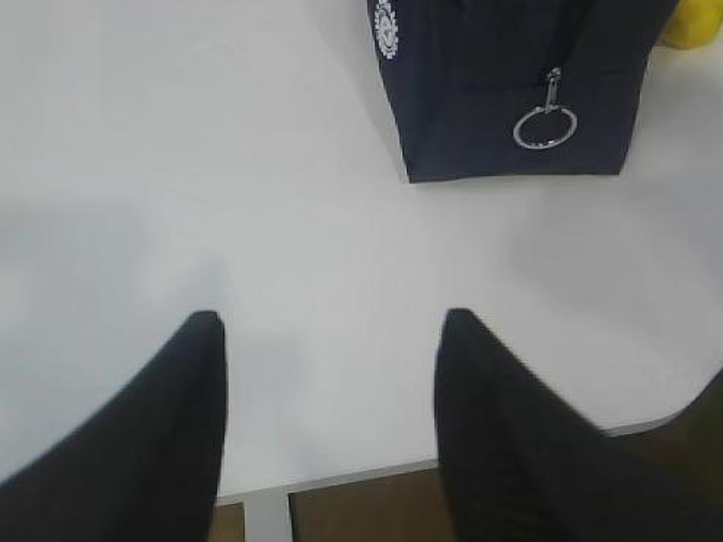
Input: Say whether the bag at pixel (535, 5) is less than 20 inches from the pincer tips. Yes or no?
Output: yes
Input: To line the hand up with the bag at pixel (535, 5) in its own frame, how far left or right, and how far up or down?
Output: right by 3.5 inches and up by 1.3 inches
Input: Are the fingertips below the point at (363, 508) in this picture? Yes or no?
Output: no
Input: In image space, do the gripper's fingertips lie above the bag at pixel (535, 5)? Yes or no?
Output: no
